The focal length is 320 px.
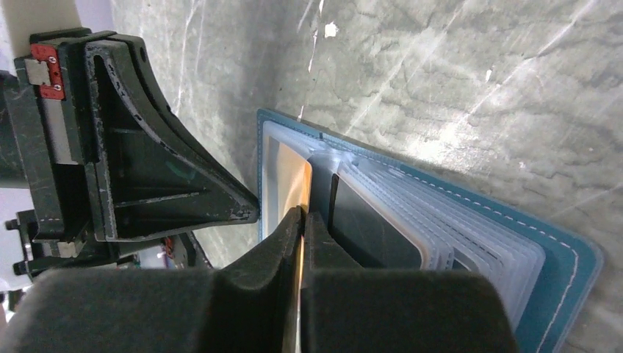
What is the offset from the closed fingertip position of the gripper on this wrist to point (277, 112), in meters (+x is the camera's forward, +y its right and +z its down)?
(0.023, -0.016, -0.052)

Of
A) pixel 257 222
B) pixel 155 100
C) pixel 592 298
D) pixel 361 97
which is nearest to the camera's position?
pixel 592 298

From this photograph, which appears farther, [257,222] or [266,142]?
[257,222]

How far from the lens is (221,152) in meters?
0.246

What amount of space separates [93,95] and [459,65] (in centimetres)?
14.5

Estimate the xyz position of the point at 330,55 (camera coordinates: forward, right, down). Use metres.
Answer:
(0.132, 0.006, -0.049)

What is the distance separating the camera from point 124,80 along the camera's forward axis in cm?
13.9

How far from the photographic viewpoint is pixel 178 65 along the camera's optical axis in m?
0.285

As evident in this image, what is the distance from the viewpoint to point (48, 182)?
0.451 ft

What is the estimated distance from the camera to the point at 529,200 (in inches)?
3.31

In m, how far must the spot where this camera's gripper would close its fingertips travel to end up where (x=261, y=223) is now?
0.069

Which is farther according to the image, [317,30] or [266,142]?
[266,142]

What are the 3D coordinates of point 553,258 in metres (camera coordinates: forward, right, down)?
(0.081, 0.061, 0.021)

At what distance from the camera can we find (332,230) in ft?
0.417

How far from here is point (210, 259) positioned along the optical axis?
327mm

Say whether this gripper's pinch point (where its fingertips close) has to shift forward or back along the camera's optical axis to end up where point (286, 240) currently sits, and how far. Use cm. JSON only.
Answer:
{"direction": "back", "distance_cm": 4.9}

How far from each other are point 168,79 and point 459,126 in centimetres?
30.5

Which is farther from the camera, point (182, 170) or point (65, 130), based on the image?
point (182, 170)

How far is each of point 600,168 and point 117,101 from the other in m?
0.179

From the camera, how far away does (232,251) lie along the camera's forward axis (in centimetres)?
27.2

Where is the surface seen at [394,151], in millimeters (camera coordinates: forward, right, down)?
(116, 28, -9)

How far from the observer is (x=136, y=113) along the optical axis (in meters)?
0.144

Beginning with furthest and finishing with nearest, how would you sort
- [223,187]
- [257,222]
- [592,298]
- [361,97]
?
[257,222], [223,187], [361,97], [592,298]

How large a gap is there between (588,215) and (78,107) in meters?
0.176

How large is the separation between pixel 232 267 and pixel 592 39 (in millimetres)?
98

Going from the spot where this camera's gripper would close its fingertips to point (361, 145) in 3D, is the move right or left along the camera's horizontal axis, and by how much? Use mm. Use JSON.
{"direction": "right", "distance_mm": 24}

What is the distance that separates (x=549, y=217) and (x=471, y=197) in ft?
0.066
